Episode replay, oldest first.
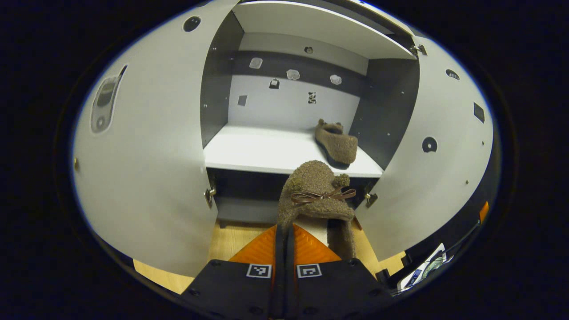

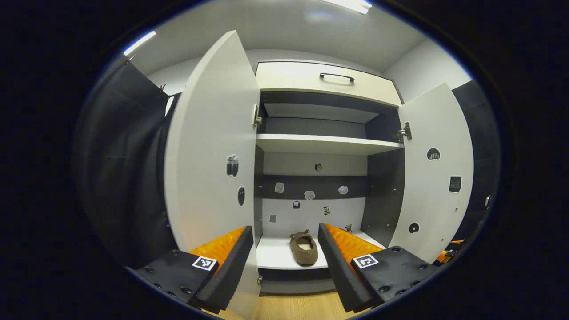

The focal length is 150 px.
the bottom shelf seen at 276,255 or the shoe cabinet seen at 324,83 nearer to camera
The shoe cabinet is nearer the lens.
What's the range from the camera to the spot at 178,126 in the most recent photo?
Around 97 mm.
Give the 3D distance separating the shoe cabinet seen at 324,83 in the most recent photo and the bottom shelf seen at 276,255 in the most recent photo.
709 mm
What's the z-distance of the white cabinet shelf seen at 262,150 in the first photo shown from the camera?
The camera is 375 mm from the white cabinet shelf seen at 262,150 in the first photo shown.
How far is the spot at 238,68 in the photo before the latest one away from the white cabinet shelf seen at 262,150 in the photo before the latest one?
I get 354 mm.
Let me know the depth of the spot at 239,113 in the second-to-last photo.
Its depth is about 490 mm.
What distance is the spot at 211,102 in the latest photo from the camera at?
Somewhere near 143 mm.
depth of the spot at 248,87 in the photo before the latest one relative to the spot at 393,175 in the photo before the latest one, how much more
I'd say 107 mm.
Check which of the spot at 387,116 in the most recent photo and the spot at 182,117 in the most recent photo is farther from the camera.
The farther one is the spot at 387,116 in the most recent photo.
